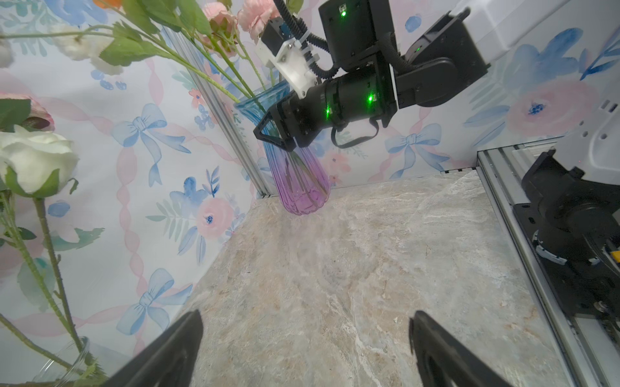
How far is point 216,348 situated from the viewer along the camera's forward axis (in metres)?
0.444

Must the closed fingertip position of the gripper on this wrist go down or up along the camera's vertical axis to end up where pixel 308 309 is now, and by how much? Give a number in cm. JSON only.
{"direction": "down", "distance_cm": 15.5}

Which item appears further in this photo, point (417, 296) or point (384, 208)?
point (384, 208)

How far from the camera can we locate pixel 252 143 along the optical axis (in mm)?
812

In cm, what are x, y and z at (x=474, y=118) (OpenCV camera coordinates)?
(42.1, -18.5, 53.7)

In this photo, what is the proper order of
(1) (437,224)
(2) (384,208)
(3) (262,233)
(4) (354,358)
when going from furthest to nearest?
(3) (262,233), (2) (384,208), (1) (437,224), (4) (354,358)

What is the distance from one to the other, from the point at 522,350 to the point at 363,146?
52.6cm

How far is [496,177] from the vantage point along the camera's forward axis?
0.507 m

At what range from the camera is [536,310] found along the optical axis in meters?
0.300

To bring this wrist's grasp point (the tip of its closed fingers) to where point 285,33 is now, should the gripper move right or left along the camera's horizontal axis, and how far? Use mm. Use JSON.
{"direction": "left", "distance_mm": 25}

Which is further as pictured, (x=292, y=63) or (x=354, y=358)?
(x=354, y=358)

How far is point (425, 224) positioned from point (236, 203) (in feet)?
2.022

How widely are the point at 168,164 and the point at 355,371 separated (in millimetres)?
631

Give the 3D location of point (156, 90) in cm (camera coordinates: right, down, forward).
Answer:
(-40.9, -27.7, 59.7)

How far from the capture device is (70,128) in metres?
0.445

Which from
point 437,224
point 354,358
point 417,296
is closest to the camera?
point 354,358

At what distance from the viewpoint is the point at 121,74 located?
530mm

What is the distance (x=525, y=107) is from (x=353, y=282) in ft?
1.773

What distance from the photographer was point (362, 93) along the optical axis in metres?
0.260

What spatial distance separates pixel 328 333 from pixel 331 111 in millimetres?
343

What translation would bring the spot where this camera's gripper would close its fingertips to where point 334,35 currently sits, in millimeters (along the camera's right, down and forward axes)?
(33, -217, 142)

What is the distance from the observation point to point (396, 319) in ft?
1.173

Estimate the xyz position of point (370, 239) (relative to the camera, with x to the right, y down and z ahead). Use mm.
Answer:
(150, 89, 500)

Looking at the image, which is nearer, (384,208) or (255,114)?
(255,114)

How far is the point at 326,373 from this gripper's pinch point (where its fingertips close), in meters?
0.321

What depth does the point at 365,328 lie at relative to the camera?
36.6 centimetres

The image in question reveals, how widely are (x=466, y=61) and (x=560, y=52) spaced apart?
42.7 cm
